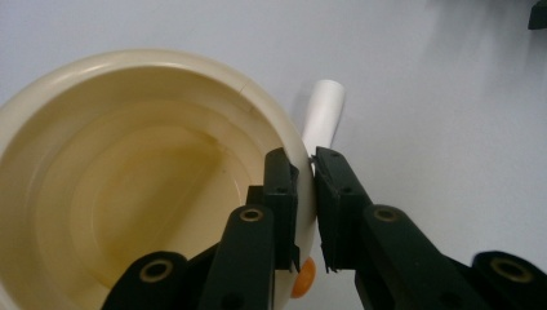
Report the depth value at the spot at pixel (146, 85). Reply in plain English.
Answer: It's roughly 113 mm from the lens.
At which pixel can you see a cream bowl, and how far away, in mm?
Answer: (118, 187), 146 mm
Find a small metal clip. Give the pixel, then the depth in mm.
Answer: This image doesn't seem to have a small metal clip in it.
